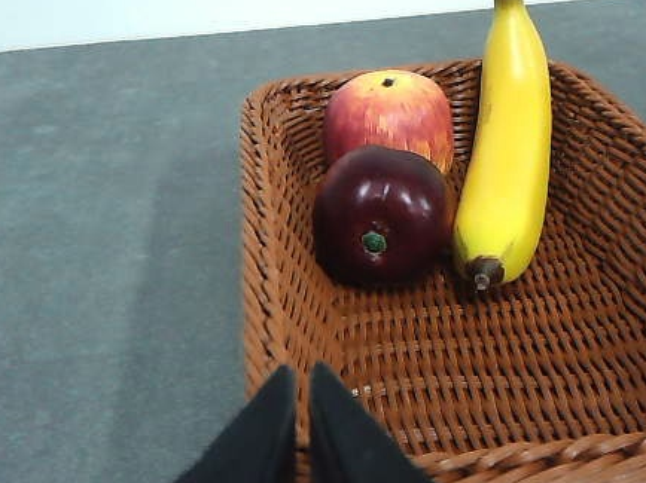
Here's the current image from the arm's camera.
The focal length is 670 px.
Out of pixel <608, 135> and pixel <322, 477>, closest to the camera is pixel <322, 477>.
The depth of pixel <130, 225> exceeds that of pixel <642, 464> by 21.5 cm.
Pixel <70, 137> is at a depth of 49.4 cm.
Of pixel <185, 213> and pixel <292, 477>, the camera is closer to pixel <292, 477>.
